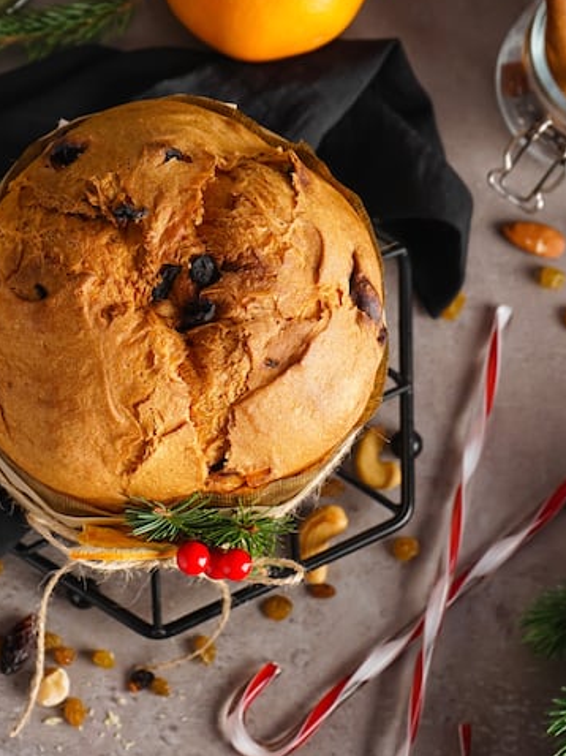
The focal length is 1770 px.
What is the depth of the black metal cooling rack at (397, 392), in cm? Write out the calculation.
Edges: (30, 567), (406, 247)
Real size ≈ 19.3 cm
Size in pixels = √((406 − 30)² + (567 − 247)²) = 494 px
Depth = focal length × real size / size in pixels = 1770 × 19.3 / 494 = 69.2 cm
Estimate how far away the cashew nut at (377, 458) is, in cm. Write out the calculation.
Edges: (377, 426), (377, 490)
Real size ≈ 2.6 cm
Size in pixels = 490 − 426 = 64 px
Depth = focal length × real size / size in pixels = 1770 × 2.6 / 64 = 71.9 cm
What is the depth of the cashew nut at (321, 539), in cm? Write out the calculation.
Edges: (338, 505), (307, 582)
Real size ≈ 3.4 cm
Size in pixels = √((338 − 307)² + (582 − 505)²) = 83 px
Depth = focal length × real size / size in pixels = 1770 × 3.4 / 83 = 72.5 cm
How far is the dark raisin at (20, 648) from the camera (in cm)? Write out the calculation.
Edges: (21, 618), (15, 674)
Real size ≈ 2.2 cm
Size in pixels = √((21 − 15)² + (674 − 618)²) = 56 px
Depth = focal length × real size / size in pixels = 1770 × 2.2 / 56 = 69.5 cm
